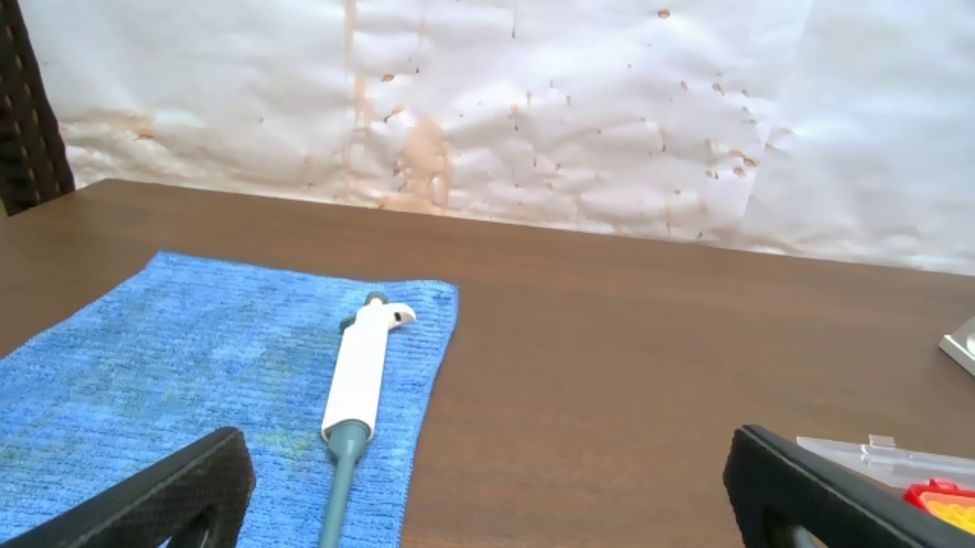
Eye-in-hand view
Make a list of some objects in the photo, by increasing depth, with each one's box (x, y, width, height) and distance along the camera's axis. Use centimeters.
- white and gray pipette: [318, 294, 98, 254], 30.6 cm
- clear plastic case: [797, 435, 178, 55], 32.2 cm
- blue towel: [0, 253, 457, 295], 36.5 cm

